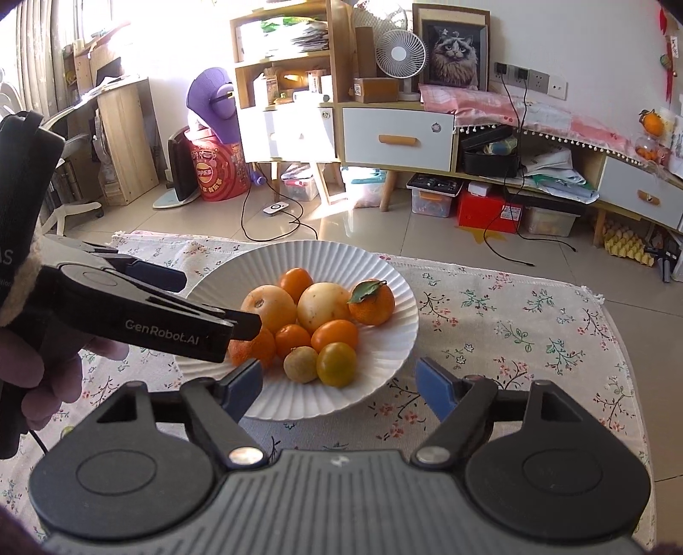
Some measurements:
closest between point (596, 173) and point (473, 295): point (473, 295)
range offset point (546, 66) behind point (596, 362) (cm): 53.6
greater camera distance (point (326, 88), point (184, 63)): point (184, 63)
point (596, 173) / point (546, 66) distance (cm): 45.6
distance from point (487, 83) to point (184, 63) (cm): 140.0
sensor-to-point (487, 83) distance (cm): 89.8
